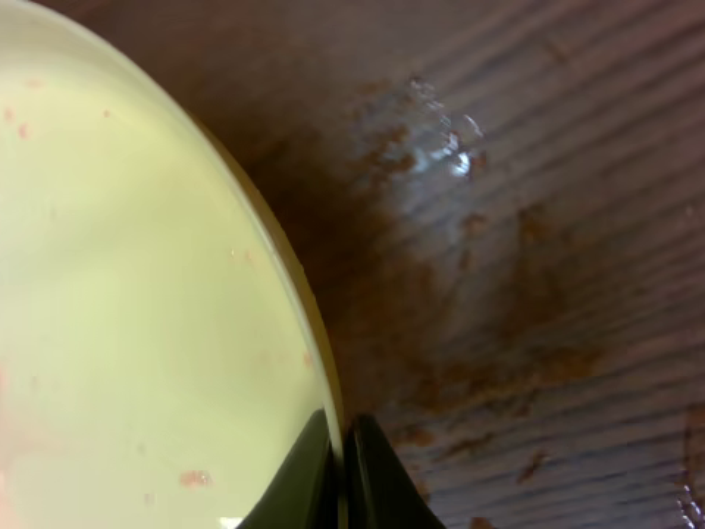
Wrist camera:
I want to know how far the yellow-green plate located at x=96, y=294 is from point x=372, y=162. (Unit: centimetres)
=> ~10.5 centimetres
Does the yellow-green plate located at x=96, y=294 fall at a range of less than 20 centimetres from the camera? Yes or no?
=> yes
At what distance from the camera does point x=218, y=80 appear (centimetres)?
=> Depth: 19.3 centimetres.
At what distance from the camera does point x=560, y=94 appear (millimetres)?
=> 164 millimetres, roughly.
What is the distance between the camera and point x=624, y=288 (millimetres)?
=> 164 millimetres, roughly.
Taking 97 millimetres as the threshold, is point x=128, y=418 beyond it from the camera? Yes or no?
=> yes
